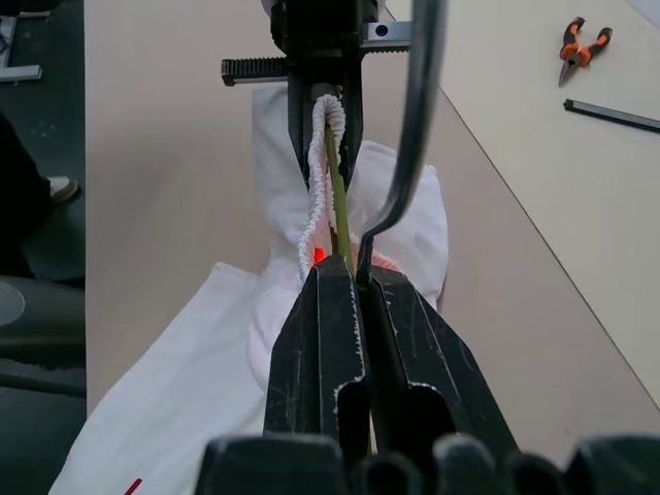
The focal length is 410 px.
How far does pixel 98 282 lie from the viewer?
0.310m

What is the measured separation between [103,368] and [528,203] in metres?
0.375

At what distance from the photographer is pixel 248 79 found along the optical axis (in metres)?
0.222

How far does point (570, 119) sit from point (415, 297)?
47.5 centimetres

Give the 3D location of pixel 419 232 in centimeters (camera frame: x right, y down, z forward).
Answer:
(7.6, -0.6, 32.4)

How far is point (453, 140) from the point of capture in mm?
421

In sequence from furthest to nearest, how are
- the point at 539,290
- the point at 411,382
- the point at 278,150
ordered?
the point at 539,290 → the point at 278,150 → the point at 411,382

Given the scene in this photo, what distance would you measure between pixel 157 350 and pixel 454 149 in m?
0.328

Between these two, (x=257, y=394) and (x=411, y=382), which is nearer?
(x=411, y=382)

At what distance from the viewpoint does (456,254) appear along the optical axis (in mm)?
346

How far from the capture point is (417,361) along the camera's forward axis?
0.061m

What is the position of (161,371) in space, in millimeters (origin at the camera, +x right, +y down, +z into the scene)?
(-111, 90, 277)

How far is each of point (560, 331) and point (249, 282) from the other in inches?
9.73

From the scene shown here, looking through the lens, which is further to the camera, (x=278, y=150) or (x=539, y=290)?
(x=539, y=290)

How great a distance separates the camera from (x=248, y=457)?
0.045m

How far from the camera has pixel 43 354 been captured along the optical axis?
435mm

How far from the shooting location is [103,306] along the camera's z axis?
0.985 feet

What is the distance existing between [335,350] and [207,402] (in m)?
0.242

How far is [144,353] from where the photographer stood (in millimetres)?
286

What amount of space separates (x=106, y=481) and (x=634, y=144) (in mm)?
559

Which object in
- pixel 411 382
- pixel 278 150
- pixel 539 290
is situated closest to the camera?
pixel 411 382

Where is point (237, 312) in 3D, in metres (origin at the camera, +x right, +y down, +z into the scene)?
(-0.064, 0.054, 0.306)

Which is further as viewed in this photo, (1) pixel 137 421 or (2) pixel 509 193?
(2) pixel 509 193
